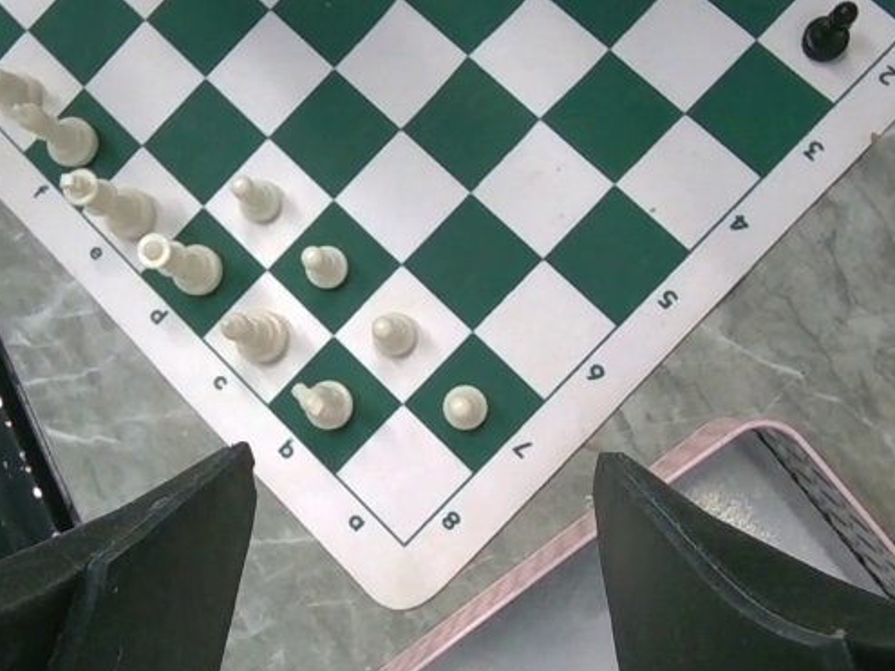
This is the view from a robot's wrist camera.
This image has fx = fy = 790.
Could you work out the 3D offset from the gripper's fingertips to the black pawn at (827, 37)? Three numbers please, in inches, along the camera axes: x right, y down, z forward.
[5.4, -5.3, 4.8]
